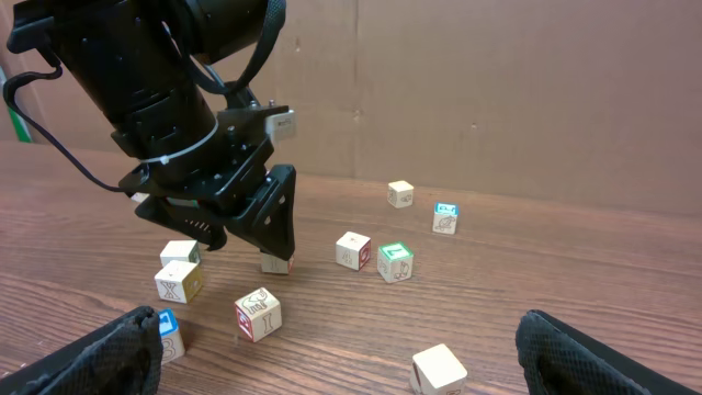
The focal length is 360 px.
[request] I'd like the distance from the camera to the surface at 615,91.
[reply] 484 mm
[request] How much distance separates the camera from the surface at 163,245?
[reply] 452 mm
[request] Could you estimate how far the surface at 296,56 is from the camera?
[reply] 585 mm
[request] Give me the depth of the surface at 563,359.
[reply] 76 mm
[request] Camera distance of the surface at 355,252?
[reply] 396 mm
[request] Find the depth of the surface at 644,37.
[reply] 451 mm
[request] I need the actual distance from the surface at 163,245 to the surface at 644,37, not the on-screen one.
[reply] 669 mm
